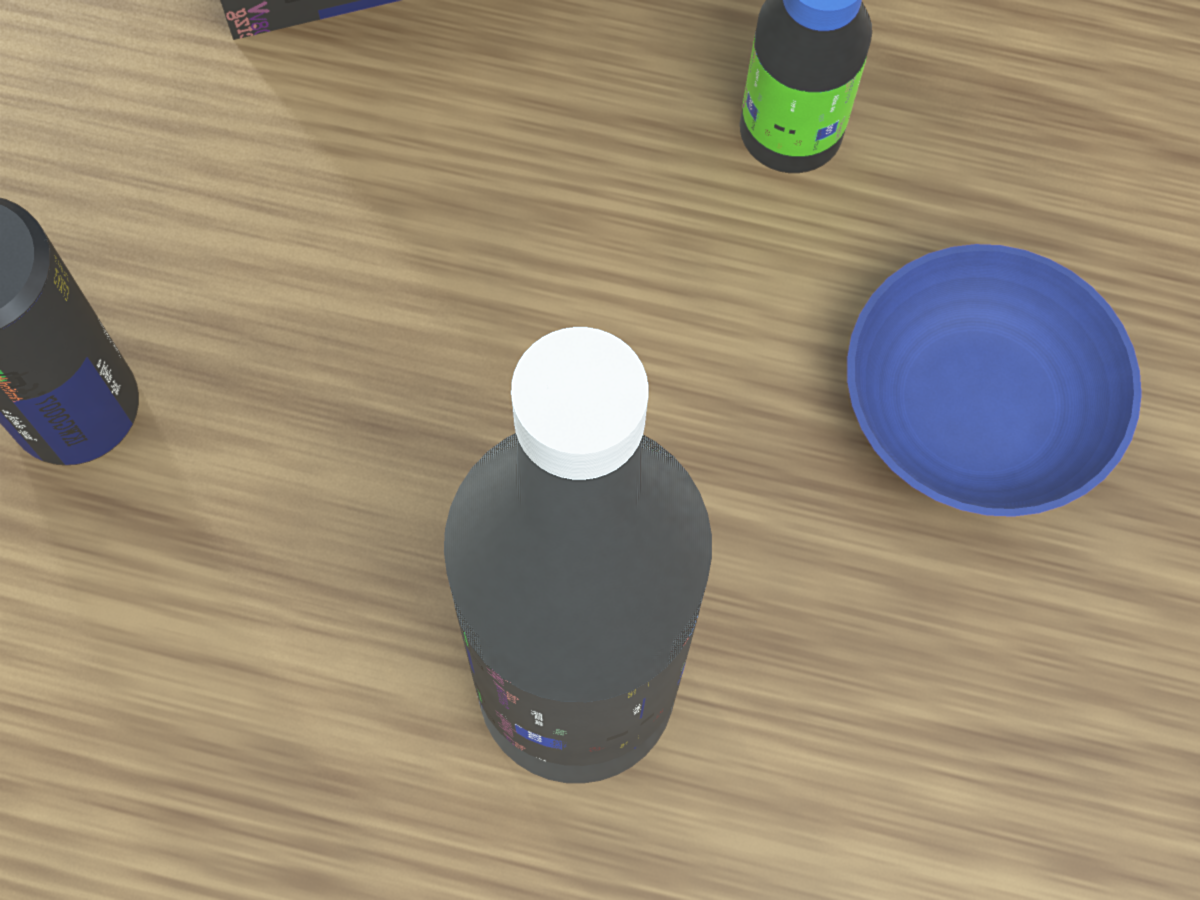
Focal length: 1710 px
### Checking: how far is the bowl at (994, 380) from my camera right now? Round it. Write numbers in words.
seventy centimetres

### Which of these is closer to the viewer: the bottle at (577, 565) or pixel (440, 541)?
the bottle at (577, 565)

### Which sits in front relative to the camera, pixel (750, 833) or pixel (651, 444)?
pixel (651, 444)

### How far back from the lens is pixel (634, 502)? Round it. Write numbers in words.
forty-three centimetres

